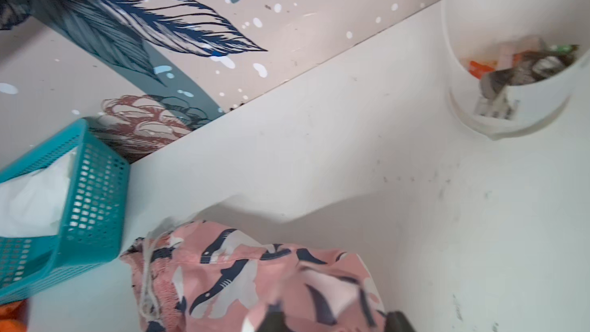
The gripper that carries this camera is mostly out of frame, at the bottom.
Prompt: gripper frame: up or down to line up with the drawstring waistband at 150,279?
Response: down

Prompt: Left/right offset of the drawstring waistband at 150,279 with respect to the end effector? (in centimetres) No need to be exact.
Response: 25 cm left

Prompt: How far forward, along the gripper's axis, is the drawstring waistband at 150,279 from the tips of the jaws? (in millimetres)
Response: 204 mm

